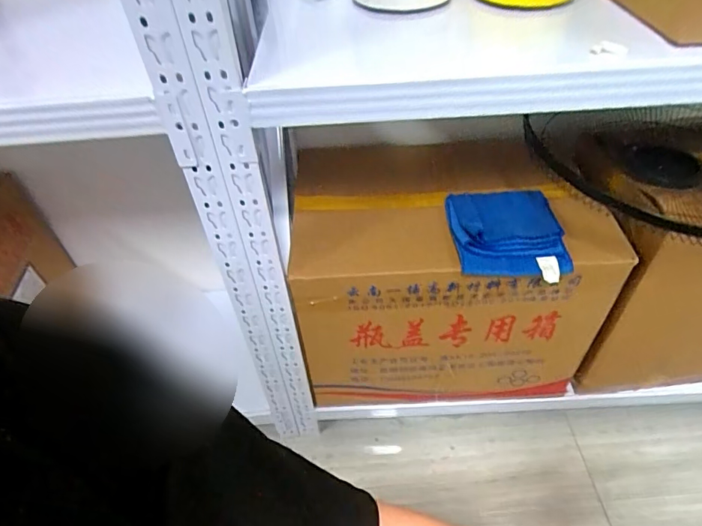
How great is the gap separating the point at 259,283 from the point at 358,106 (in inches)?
14.17

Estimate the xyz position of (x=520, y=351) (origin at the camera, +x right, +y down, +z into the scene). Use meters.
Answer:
(0.343, 0.180, 0.939)

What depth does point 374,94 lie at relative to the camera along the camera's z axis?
0.543 m

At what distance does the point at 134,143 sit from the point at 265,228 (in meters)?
0.527

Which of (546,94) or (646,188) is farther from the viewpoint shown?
(646,188)

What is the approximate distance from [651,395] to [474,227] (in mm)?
711

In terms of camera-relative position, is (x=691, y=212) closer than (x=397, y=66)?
Yes

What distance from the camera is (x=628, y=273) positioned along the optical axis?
77.3 cm

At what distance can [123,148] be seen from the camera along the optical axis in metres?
1.058

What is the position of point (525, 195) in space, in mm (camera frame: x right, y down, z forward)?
(317, -122, 843)

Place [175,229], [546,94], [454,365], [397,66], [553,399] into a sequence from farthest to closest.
[175,229]
[553,399]
[454,365]
[397,66]
[546,94]

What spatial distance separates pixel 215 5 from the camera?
48.4 centimetres

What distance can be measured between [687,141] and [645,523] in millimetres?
838

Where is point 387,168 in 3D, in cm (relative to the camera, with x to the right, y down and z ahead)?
(7.9, -20.7, 100.9)

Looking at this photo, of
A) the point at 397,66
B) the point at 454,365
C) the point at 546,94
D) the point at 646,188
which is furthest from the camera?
the point at 454,365

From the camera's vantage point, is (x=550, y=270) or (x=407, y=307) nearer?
(x=550, y=270)

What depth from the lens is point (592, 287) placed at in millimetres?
794

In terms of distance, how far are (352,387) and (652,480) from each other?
74.5 cm

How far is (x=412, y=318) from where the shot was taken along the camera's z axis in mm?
858

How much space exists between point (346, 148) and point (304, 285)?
0.389m

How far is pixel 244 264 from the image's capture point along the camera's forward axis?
753 mm

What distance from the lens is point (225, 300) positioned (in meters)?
1.414

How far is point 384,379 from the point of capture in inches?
39.58
